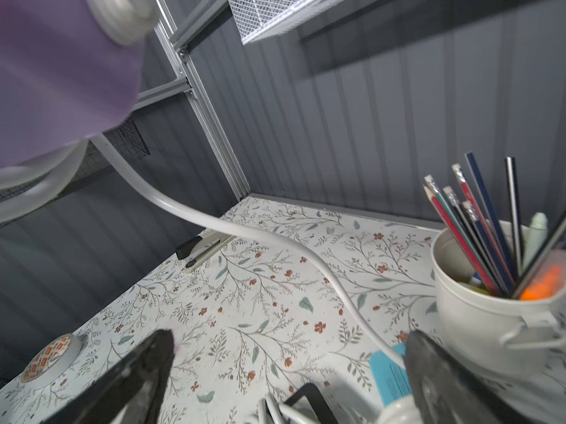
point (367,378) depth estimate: 0.268 m
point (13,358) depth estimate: 0.569 m
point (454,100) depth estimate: 0.314 m
